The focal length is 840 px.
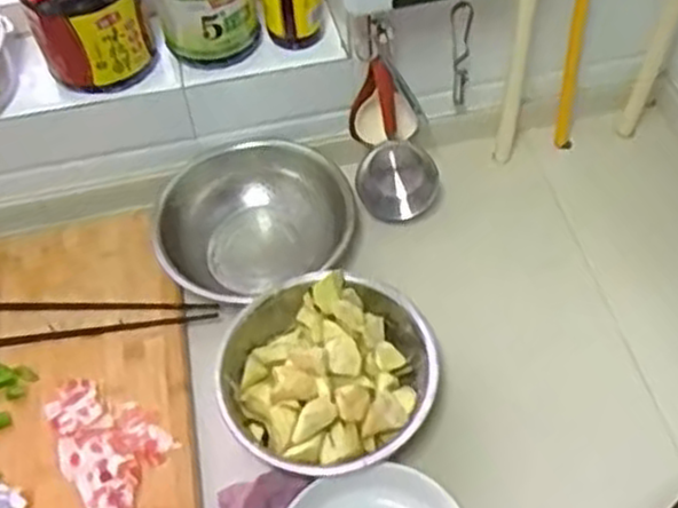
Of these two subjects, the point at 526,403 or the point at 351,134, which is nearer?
the point at 351,134

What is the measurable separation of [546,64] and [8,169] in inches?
26.08

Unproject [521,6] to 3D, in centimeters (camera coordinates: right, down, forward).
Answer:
(19.6, -26.5, 86.7)

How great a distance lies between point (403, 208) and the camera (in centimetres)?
101.8

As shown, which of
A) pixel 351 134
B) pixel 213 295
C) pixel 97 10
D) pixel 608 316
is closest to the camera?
pixel 97 10

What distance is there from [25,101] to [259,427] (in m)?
0.464

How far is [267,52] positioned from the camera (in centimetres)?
97.4

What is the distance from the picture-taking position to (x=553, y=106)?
41.75 inches

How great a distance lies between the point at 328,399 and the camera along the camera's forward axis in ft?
2.748

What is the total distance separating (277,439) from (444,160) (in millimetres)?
449

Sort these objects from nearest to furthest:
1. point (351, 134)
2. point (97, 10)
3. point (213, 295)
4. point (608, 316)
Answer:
point (97, 10) < point (213, 295) < point (351, 134) < point (608, 316)

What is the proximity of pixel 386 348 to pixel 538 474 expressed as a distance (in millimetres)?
378

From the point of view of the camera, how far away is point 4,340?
0.945 m

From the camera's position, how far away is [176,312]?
3.114 ft

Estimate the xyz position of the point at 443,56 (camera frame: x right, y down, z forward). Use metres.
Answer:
(0.121, -0.229, 0.949)

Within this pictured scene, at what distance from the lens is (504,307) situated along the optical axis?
45.54 inches

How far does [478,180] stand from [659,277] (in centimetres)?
27.8

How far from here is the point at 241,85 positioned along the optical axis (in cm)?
96.5

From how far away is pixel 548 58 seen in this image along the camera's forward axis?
102.4 cm

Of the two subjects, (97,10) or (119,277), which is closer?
(97,10)

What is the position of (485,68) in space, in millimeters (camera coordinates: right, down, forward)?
(181, -231, 1016)

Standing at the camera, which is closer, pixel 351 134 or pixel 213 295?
pixel 213 295

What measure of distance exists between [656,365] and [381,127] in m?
0.491
